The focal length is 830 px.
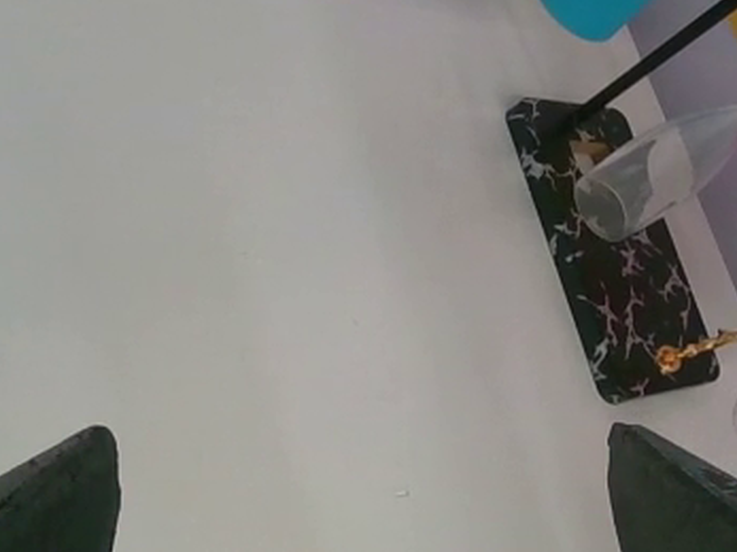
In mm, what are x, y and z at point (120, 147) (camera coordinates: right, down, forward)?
(-147, -75, 495)

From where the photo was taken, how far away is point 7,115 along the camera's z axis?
1.523ft

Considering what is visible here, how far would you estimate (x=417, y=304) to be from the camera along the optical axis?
1.869ft

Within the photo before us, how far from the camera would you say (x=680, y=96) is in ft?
2.948

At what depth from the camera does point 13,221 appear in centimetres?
44.1

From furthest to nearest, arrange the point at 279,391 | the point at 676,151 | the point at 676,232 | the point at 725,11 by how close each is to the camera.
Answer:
the point at 676,232, the point at 725,11, the point at 676,151, the point at 279,391

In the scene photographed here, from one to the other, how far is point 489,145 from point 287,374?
29.0 centimetres

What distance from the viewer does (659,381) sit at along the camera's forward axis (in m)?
0.651

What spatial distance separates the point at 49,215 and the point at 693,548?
414mm

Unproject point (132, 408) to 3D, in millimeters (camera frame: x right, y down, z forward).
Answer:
(-125, 70, 433)

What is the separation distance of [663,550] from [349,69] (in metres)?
0.550

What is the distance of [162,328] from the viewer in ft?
1.513

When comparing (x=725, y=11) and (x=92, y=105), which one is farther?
(x=725, y=11)

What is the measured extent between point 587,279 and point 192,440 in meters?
0.350

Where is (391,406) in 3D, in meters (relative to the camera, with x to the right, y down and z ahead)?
(0.015, 0.084, 0.523)

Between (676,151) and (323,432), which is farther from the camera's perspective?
(676,151)

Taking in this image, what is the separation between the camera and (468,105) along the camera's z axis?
0.688 meters

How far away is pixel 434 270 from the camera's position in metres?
0.592

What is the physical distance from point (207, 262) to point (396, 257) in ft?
0.466

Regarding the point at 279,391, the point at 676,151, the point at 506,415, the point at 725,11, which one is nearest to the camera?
the point at 279,391

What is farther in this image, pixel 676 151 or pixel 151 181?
pixel 676 151

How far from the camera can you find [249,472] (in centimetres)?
45.2

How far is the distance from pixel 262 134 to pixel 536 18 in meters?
0.362
